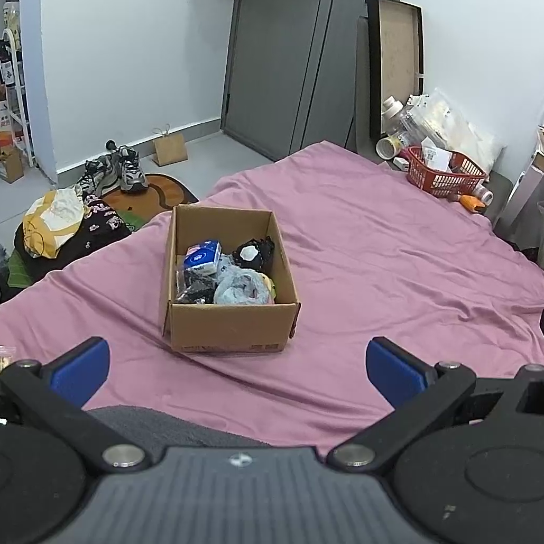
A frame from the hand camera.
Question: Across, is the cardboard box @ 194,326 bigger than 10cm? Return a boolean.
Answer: True

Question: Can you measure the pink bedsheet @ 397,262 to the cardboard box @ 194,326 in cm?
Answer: 39.3cm.

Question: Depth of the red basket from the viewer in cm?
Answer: 85.0cm.

